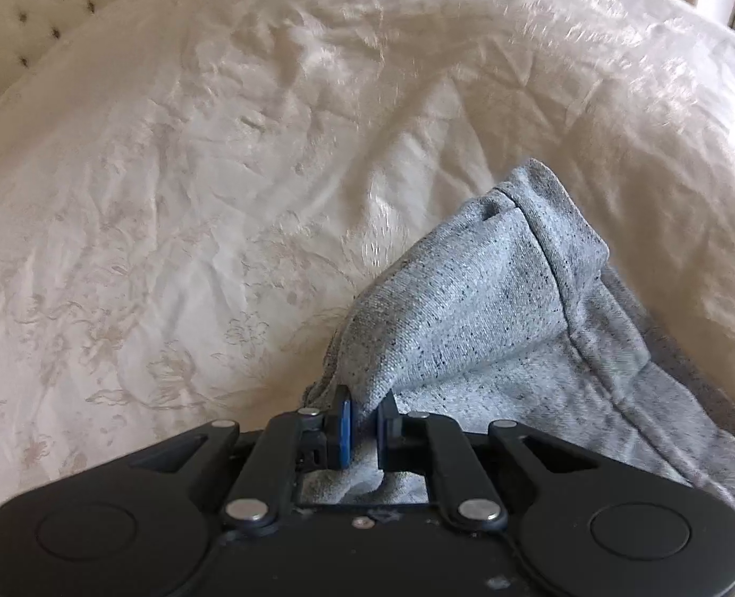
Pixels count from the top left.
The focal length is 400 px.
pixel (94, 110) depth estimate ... 469 mm
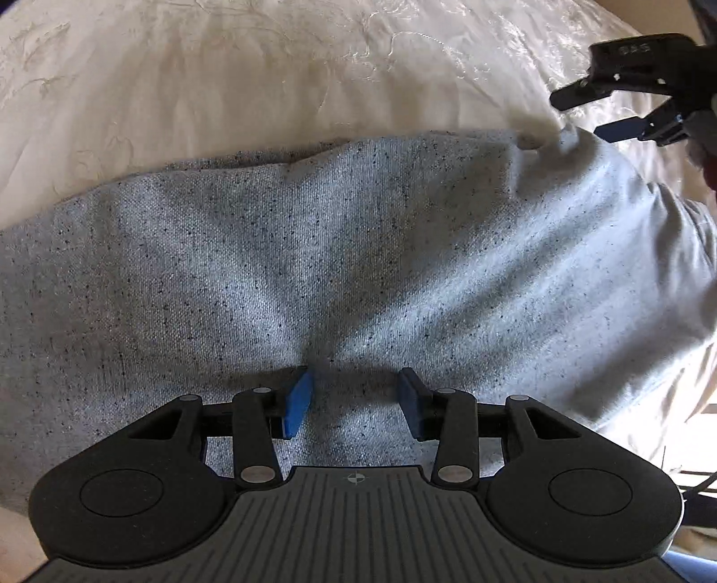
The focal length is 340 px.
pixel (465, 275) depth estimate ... 151 mm
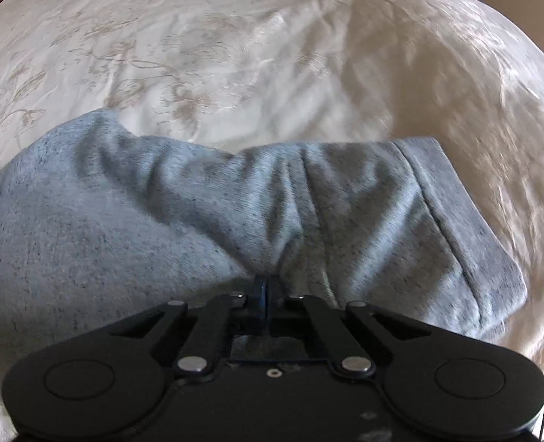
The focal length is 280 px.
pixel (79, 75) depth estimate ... 248 mm
